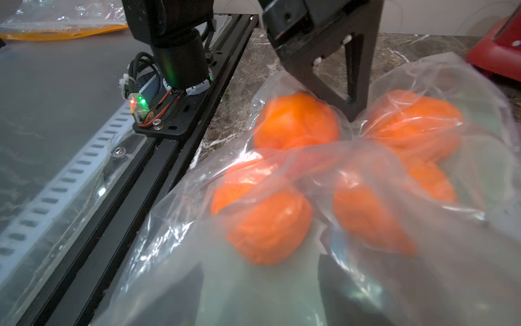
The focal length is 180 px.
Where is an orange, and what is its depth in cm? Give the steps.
Pixel: (297, 121)
Edge pixels: (256, 127), (334, 113)
Size in pixels = √((334 - 256)² + (127 - 113)²) = 79 px
Physical size ≈ 6.5 cm
Depth = focal length · physical size / size in pixels = 180 · 6.5 / 79 = 14.8 cm
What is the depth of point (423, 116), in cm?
15.0
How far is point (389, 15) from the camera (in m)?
0.42
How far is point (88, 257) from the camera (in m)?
0.15
